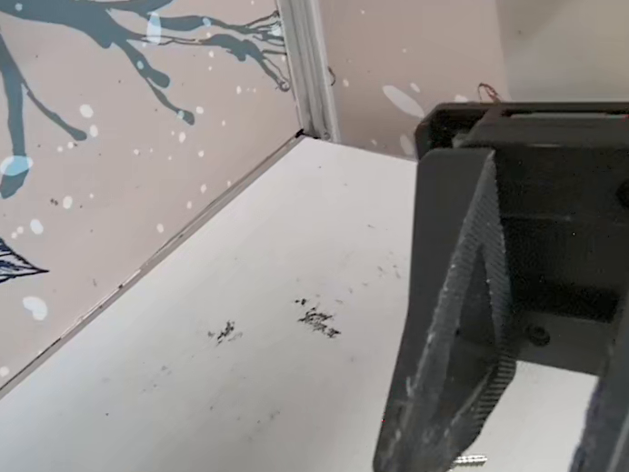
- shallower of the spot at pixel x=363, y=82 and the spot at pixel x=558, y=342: The spot at pixel x=558, y=342.
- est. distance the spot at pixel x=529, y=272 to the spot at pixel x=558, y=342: 0.8 inches.
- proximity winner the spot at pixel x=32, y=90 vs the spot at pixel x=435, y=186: The spot at pixel x=435, y=186.
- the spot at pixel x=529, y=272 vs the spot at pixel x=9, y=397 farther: The spot at pixel x=9, y=397.
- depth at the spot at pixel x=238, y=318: 24.6 inches.
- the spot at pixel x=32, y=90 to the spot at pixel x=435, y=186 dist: 22.3 inches.
